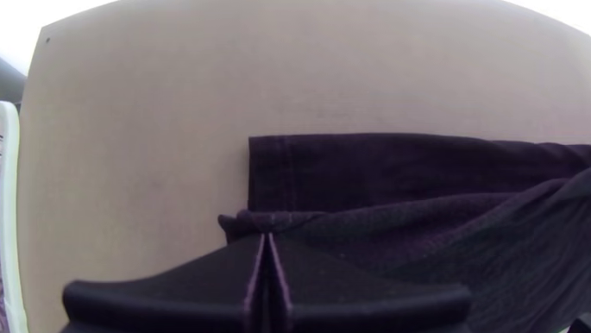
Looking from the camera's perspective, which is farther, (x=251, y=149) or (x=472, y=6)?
(x=472, y=6)

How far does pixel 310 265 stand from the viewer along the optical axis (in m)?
0.071

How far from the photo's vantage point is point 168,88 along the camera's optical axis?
0.714 feet

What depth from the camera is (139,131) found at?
21.2 cm

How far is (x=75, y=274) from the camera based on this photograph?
0.632ft

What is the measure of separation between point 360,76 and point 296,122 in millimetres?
63

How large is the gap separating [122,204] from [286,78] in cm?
16.2

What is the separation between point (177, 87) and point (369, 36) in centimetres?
16.4

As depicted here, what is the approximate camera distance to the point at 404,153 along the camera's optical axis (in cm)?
20.7

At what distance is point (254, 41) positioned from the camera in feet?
0.736

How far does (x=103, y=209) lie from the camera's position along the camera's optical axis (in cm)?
20.2

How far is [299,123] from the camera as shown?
215 millimetres

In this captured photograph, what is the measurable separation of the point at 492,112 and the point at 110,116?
13.12 inches

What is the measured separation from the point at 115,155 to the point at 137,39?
0.358 ft

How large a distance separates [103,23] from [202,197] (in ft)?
0.681

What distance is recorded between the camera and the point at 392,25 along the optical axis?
230mm

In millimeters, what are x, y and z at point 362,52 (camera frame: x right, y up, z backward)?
(56, 92, -225)

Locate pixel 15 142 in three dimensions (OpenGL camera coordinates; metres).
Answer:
(-0.284, 0.024, -0.202)

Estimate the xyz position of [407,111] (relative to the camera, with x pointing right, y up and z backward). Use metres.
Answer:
(0.088, 0.042, -0.219)

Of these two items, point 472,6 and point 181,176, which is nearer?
point 181,176
